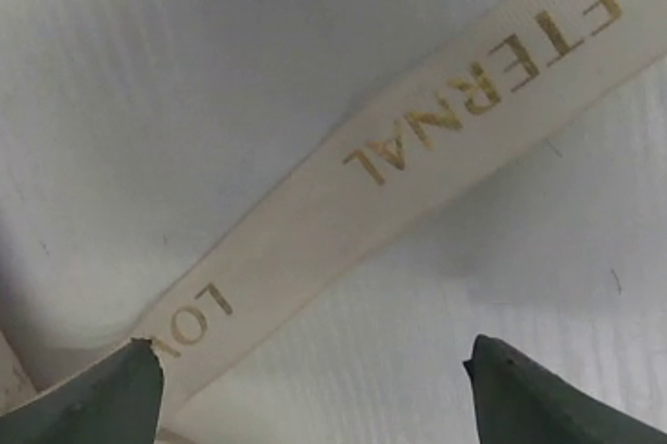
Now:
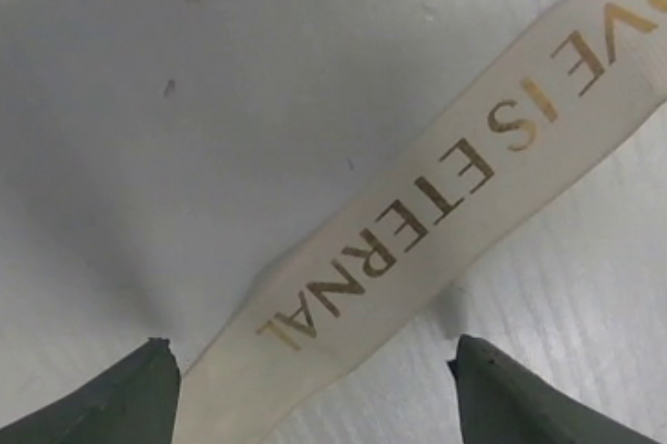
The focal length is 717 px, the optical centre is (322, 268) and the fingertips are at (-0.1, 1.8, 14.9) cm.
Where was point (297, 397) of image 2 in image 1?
[371, 238]
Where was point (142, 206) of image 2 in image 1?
[257, 3]
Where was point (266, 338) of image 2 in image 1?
[352, 168]
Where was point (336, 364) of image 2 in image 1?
[419, 202]
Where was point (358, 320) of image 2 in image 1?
[451, 158]
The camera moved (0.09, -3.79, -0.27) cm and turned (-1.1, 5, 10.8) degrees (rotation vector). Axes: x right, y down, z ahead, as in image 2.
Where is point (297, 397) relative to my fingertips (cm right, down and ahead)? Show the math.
Same point in image 1: (371, 238)
Lens distortion: small
With the camera's turn undone = (371, 238) rotated by (1.1, -5, -10.8) degrees = (301, 222)
Disparity in y = 222 - 397 = -175 px
Pixels from centre = 222 - 268 = -46 px
Depth = (focal length * move down - pixels from centre * move ahead) / disparity = (717 * (-3.79) - (-46) * (-0.27)) / (-175) = (-2717.43 - 12.42) / (-175) = -2729.85 / (-175) = 15.6 cm
Right of the camera = (x - centre x) * depth / focal length = (297 - 322) * 15.6 / 717 = -0.5 cm
Down from the camera = (y - centre y) * depth / focal length = (397 - 268) * 15.6 / 717 = 2.8 cm
Offset = (right, down, depth) - fingertips = (-0.5, 2.8, 15.6) - (-0.1, 1.8, 14.9) = (-0.4, 1.0, 0.7) cm
Is that point where the fingertips would close? maybe
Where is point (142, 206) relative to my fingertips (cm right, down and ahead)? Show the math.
Same point in image 1: (257, 3)
Lens distortion: small
With the camera's turn undone = (257, 3) rotated by (1.1, -5, -10.8) degrees = (142, 6)
Disparity in y = 6 - 206 = -200 px
Pixels from centre = 6 - 268 = -262 px
Depth = (focal length * move down - pixels from centre * move ahead) / disparity = (717 * (-3.79) - (-262) * (-0.27)) / (-200) = (-2717.43 - 70.74) / (-200) = -2788.17 / (-200) = 13.9 cm
Right of the camera = (x - centre x) * depth / focal length = (142 - 322) * 13.9 / 717 = -3.5 cm
Down from the camera = (y - centre y) * depth / focal length = (206 - 268) * 13.9 / 717 = -1.2 cm
Offset = (right, down, depth) - fingertips = (-3.5, -1.2, 13.9) - (-0.1, 1.8, 14.9) = (-3.4, -3.0, -1.0) cm
Is that point where the fingertips would close? no
